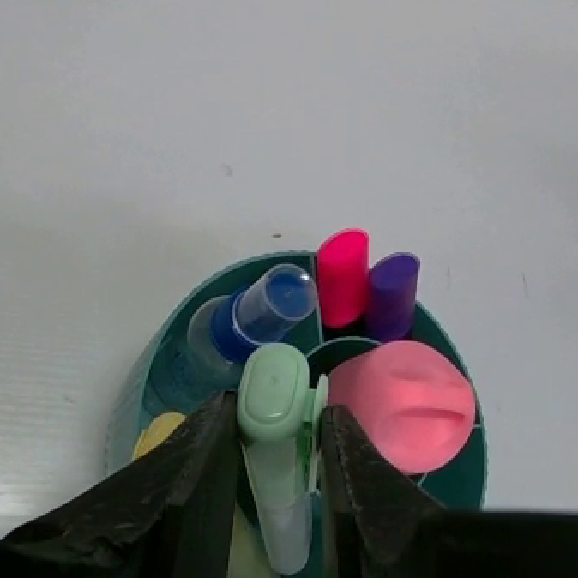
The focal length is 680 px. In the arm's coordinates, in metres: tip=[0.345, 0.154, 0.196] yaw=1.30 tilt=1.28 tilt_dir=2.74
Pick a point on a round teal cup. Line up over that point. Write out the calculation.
Round teal cup: pixel (460, 481)
Going straight down, the gripper lands at: (277, 415)
Offset right in the image ≈ 0.125 m
Offset up in the image ≈ 0.010 m, ignoring height (the point only appears below the landing spot because of the viewpoint)
Image right, in the arm's axes = (cos(yaw), sin(yaw)) = (cos(1.30), sin(1.30)) = (0.267, 0.964)
Image up, in the arm's axes = (-sin(yaw), cos(yaw)) = (-0.964, 0.267)
Move = offset right × image right + offset up × image up = 0.125 × (0.267, 0.964) + 0.010 × (-0.964, 0.267) = (0.024, 0.123) m
New position = tip + move = (0.345, 0.154) + (0.024, 0.123) = (0.369, 0.277) m
Length of the move = √(0.024² + 0.123²) = 0.125 m
Lined up before the move (within 0.02 m)? 0.125 ≥ 0.02, so no
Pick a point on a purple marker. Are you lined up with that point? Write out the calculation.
Purple marker: pixel (391, 307)
Going straight down, the gripper lands at: (277, 415)
Offset right in the image ≈ 0.077 m
Offset up in the image ≈ 0.070 m
Image right, in the arm's axes = (cos(yaw), sin(yaw)) = (cos(1.30), sin(1.30)) = (0.267, 0.964)
Image up, in the arm's axes = (-sin(yaw), cos(yaw)) = (-0.964, 0.267)
Move = offset right × image right + offset up × image up = 0.077 × (0.267, 0.964) + 0.070 × (-0.964, 0.267) = (-0.047, 0.093) m
New position = tip + move = (0.345, 0.154) + (-0.047, 0.093) = (0.298, 0.247) m
Length of the move = √((-0.047)² + 0.093²) = 0.104 m
Lined up (within 0.02 m)? 0.104 ≥ 0.02, so no
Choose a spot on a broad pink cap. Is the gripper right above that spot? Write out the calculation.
Broad pink cap: pixel (345, 252)
Going straight down, the gripper lands at: (277, 415)
Offset right in the image ≈ 0.053 m
Offset up in the image ≈ 0.085 m
Image right, in the arm's axes = (cos(yaw), sin(yaw)) = (cos(1.30), sin(1.30)) = (0.267, 0.964)
Image up, in the arm's axes = (-sin(yaw), cos(yaw)) = (-0.964, 0.267)
Move = offset right × image right + offset up × image up = 0.053 × (0.267, 0.964) + 0.085 × (-0.964, 0.267) = (-0.068, 0.074) m
New position = tip + move = (0.345, 0.154) + (-0.068, 0.074) = (0.277, 0.228) m
Length of the move = √((-0.068)² + 0.074²) = 0.100 m
Lined up (within 0.02 m)? 0.100 ≥ 0.02, so no
